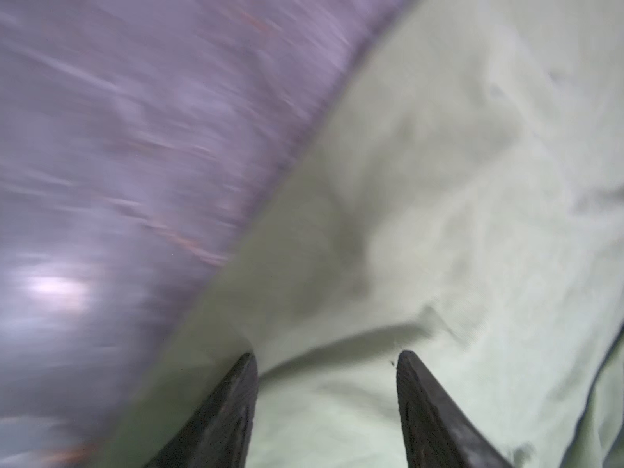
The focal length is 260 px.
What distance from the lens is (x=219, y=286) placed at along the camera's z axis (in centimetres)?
9.2

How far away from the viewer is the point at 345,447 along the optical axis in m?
0.130

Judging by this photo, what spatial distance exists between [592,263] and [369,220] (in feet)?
0.555

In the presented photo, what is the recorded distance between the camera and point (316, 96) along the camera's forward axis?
9.6 cm

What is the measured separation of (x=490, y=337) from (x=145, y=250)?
0.155 meters

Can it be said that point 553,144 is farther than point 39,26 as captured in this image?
Yes

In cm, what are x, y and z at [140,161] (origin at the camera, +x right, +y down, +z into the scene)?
(-5.0, -2.0, 7.9)

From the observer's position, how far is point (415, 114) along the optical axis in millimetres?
103

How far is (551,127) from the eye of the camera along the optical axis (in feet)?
0.383

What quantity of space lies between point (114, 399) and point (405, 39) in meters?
0.157

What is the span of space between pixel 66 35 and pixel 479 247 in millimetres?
155

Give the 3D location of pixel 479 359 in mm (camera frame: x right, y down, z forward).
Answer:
(85, 59, 130)

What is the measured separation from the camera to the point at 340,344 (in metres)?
0.117

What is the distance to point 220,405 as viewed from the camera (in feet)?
0.239

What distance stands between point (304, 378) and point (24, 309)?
0.295ft

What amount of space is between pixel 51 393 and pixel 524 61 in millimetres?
200

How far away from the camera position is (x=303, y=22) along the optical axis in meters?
0.090

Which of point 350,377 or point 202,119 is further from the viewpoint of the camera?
point 350,377

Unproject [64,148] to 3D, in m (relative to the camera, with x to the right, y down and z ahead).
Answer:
(-0.065, -0.021, 0.072)

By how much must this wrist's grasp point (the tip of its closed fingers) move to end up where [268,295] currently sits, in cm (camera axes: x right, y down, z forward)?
(-2.1, -2.7, 0.3)

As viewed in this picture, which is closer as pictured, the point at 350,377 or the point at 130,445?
the point at 130,445

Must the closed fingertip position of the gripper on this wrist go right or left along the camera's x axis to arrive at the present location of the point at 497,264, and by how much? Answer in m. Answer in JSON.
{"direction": "right", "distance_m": 0.084}

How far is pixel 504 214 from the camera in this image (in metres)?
0.116

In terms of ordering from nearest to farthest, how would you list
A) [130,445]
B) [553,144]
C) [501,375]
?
[130,445]
[553,144]
[501,375]

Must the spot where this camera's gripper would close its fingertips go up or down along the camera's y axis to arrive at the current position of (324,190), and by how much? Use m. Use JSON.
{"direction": "up", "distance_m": 0.064}

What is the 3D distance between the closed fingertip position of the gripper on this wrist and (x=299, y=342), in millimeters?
17

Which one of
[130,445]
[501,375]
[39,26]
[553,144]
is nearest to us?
[39,26]
